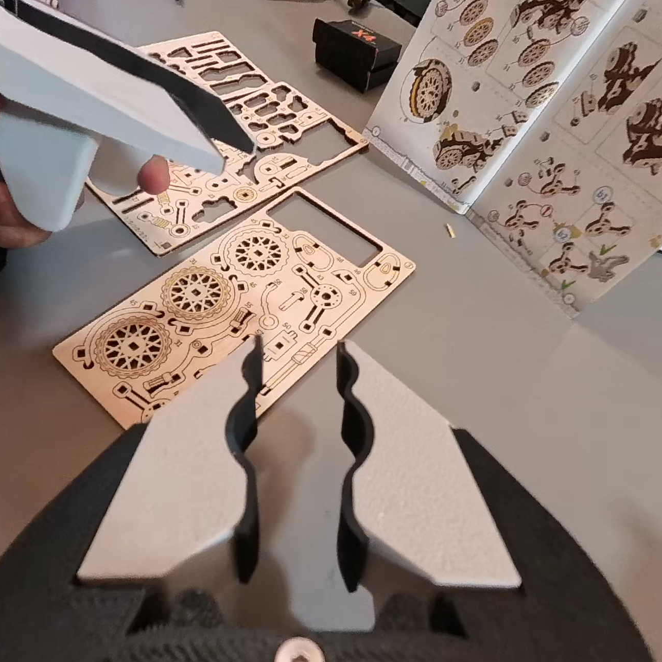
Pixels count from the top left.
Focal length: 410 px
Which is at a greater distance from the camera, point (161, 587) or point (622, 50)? point (622, 50)
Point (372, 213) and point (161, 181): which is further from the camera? point (372, 213)
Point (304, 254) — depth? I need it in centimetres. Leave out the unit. 23.2
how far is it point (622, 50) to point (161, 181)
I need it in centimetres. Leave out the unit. 21.2
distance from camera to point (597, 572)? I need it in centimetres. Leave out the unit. 6.4
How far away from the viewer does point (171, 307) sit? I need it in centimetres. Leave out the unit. 20.1
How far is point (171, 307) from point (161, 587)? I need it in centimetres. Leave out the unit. 16.2
